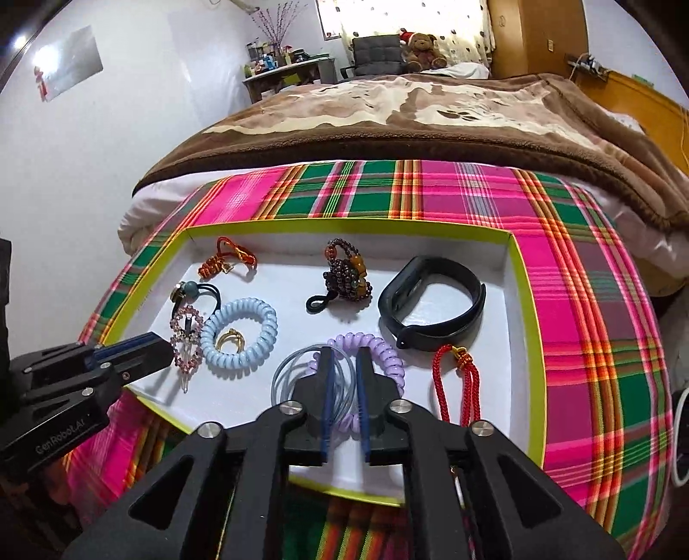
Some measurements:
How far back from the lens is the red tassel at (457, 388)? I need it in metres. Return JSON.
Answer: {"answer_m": 0.120}
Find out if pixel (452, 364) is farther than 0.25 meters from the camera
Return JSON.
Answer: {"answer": false}
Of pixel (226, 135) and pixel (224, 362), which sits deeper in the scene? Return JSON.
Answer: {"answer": "pixel (226, 135)"}
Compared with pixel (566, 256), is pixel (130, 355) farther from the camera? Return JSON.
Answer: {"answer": false}
